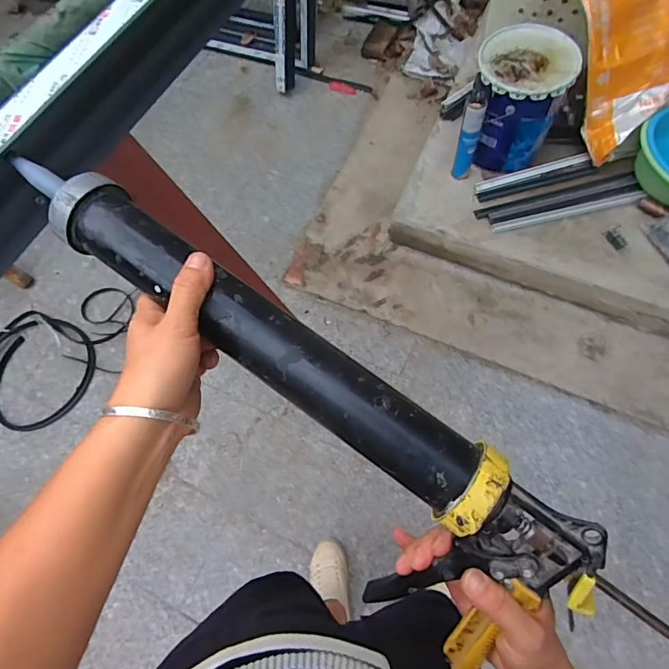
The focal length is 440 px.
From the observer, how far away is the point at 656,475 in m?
1.323

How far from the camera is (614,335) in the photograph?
1.477 metres

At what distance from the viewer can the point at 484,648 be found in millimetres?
337

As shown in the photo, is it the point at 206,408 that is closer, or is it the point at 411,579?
the point at 411,579

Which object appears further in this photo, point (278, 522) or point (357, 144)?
point (357, 144)

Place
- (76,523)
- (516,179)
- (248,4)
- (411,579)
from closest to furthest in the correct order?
(76,523) → (411,579) → (516,179) → (248,4)

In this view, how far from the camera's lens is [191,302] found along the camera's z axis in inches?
11.87

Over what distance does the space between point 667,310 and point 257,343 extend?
5.311ft

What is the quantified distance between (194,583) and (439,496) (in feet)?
4.050

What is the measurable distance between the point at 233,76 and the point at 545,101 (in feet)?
4.869

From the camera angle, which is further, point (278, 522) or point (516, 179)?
point (516, 179)

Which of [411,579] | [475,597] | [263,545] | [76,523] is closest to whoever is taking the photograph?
[76,523]

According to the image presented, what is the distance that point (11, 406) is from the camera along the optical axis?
1.490 meters

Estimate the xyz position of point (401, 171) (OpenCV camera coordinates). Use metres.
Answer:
(0.277, -0.671, 1.823)

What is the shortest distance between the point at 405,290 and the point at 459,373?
349 mm

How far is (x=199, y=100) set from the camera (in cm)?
217.7

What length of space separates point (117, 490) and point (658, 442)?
1596 millimetres

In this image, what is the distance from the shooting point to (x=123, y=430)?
0.273 meters

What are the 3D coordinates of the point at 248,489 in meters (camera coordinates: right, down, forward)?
(-0.264, 0.473, 1.353)

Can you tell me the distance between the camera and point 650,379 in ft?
4.687

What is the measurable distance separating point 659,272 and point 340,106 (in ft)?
4.774

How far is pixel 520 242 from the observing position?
152.6 centimetres

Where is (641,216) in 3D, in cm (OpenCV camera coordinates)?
(104.4, -40.3, 150.4)
